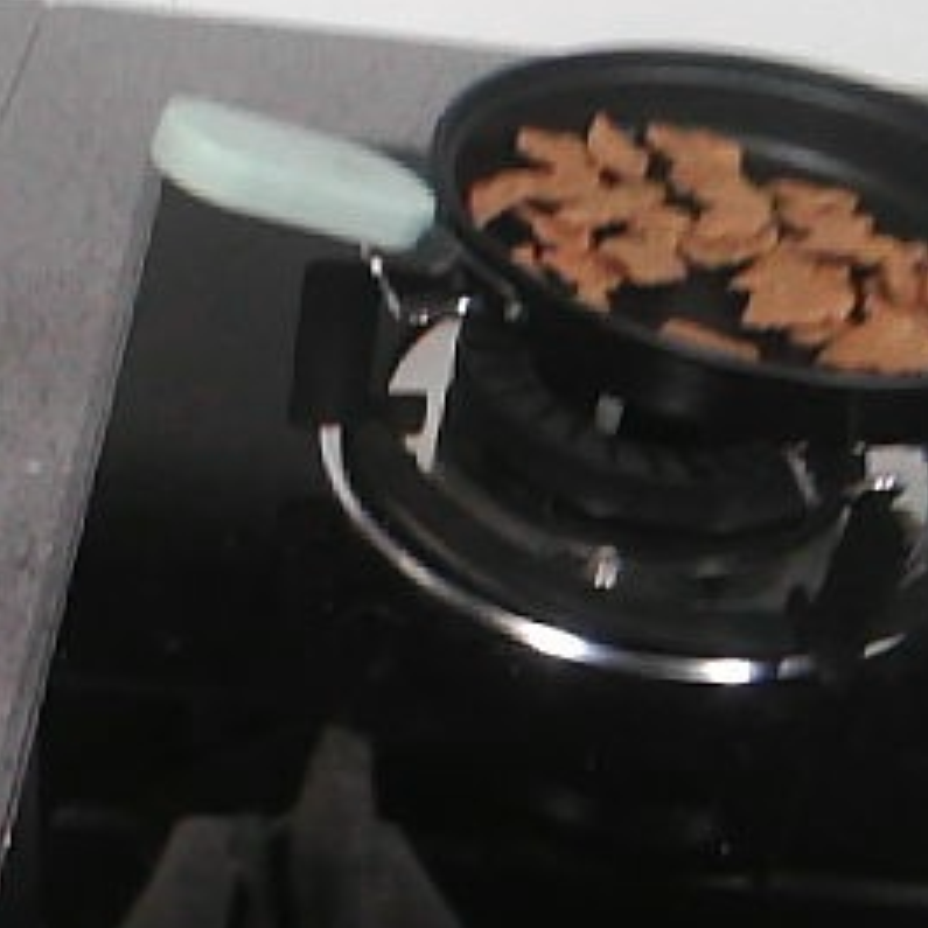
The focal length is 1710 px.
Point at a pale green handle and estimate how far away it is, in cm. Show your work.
Position in the image: (288, 162)
Endpoints: (152, 137), (435, 217)
Apparent size = sqrt((435 - 152)^2 + (217 - 137)^2) = 294 px
Actual size: about 6.5 cm
Depth = focal length * actual size / apparent size = 1710 * 6.5 / 294 = 37.8 cm
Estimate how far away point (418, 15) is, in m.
0.687
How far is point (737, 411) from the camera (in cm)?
37.1
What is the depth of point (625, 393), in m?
0.384
